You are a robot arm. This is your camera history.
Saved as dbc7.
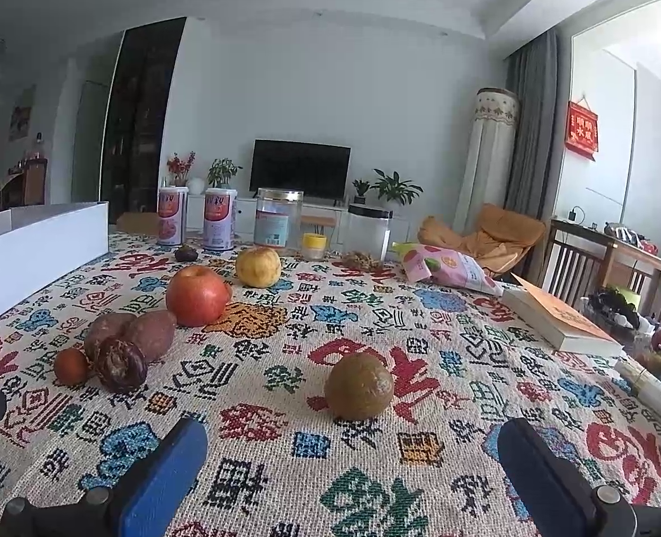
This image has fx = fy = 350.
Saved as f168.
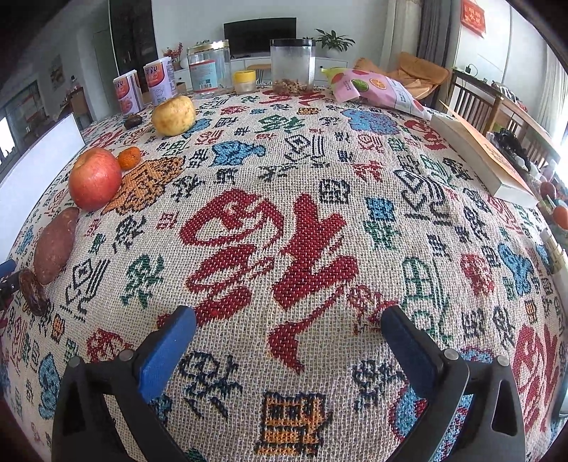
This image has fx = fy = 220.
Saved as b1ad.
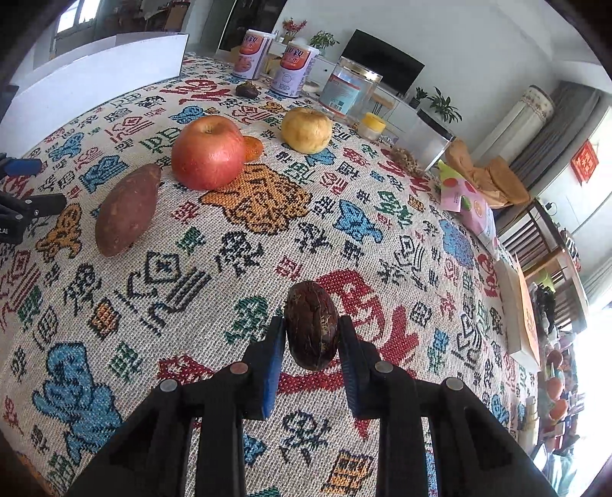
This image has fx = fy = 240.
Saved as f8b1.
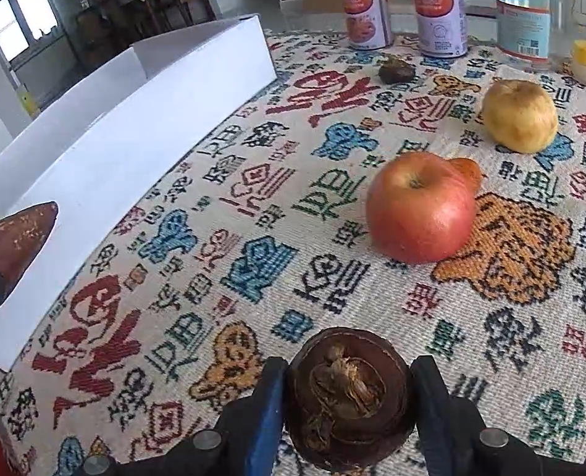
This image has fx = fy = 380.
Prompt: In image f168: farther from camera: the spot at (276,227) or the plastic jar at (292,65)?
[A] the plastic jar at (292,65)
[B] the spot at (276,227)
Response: [A]

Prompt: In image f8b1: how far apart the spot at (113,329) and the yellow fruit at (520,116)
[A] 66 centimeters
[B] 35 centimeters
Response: [B]

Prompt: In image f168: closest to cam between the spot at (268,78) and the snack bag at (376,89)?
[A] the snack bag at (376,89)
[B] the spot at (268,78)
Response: [A]

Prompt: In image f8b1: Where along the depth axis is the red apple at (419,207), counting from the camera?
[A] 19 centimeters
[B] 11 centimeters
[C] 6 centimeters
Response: [A]

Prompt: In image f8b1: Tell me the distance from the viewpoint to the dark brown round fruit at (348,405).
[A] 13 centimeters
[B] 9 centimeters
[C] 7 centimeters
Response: [B]

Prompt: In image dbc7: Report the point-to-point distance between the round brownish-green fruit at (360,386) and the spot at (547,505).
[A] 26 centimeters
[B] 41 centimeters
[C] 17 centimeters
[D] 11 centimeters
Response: [C]

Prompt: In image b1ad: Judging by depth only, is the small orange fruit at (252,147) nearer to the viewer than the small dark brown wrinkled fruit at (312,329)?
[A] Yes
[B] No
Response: [B]

